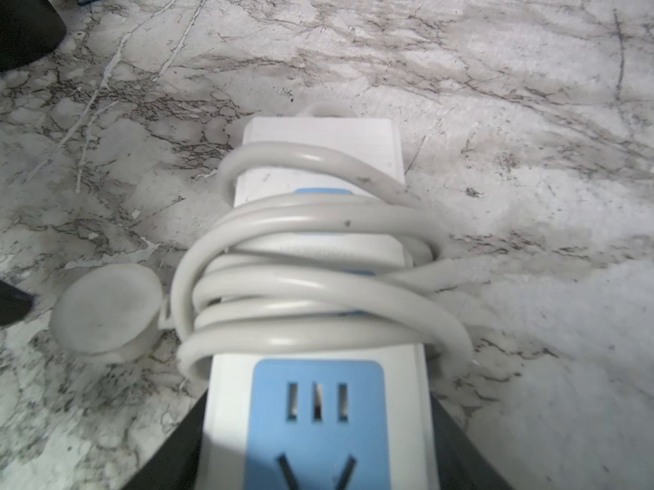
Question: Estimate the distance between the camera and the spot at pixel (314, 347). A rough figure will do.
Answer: approx. 6 cm

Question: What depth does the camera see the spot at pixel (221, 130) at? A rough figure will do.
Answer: approx. 18 cm

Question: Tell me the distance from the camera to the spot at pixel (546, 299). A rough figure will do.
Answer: approx. 13 cm

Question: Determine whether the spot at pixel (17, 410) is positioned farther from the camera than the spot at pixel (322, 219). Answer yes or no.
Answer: yes

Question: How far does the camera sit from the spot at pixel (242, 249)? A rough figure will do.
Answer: approx. 7 cm

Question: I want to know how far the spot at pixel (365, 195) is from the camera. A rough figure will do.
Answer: approx. 7 cm

